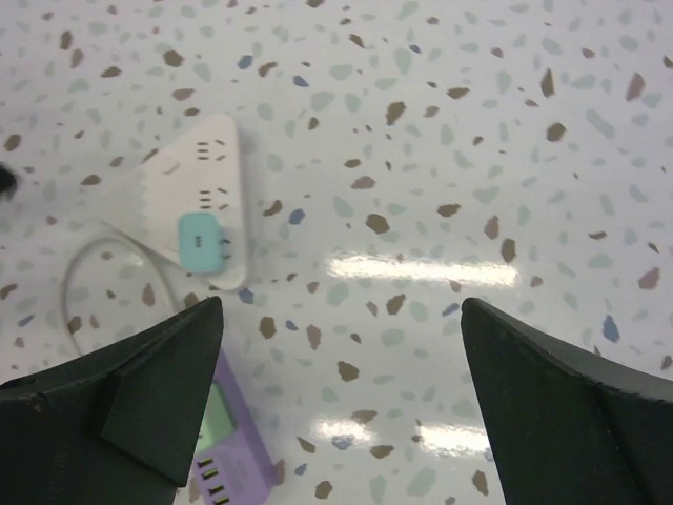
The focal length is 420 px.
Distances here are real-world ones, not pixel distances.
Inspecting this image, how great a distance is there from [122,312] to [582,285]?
396mm

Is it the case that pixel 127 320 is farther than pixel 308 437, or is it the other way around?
pixel 127 320

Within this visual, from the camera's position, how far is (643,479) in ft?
0.204

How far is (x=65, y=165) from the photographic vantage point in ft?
1.264

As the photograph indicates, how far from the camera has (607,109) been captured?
35.7 cm

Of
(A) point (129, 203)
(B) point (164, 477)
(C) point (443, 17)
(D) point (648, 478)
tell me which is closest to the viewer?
(D) point (648, 478)

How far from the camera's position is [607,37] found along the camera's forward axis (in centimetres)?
36.4

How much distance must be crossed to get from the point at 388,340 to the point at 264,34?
304 mm

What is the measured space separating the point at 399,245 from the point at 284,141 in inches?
5.49

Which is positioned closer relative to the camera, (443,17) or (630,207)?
(630,207)

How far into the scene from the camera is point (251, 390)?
0.349m

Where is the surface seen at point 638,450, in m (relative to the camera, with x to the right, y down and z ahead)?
(0.043, 0.028, 0.060)

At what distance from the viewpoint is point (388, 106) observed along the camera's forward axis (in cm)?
37.0

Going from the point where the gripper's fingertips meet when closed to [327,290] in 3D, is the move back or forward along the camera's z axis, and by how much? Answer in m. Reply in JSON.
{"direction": "forward", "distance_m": 0.206}

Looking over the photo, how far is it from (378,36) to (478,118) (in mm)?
121

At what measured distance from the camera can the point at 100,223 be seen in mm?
375

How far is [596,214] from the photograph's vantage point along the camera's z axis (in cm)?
34.7

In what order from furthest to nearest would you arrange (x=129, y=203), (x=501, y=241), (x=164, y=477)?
(x=501, y=241) > (x=129, y=203) > (x=164, y=477)

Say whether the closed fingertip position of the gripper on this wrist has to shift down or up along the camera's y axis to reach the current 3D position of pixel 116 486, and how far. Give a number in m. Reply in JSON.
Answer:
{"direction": "down", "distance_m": 0.028}

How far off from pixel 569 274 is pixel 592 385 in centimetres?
30.6

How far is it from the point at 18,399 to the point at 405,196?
0.327 metres

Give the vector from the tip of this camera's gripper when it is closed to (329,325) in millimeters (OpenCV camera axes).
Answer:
(-11, 39, 202)

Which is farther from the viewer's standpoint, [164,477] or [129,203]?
[129,203]

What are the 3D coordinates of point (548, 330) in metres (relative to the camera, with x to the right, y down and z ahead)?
(0.168, 0.059, 0.339)

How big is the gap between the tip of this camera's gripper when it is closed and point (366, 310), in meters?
0.204

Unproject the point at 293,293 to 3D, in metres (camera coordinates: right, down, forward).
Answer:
(-0.044, 0.029, 0.357)

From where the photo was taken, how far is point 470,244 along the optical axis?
351mm
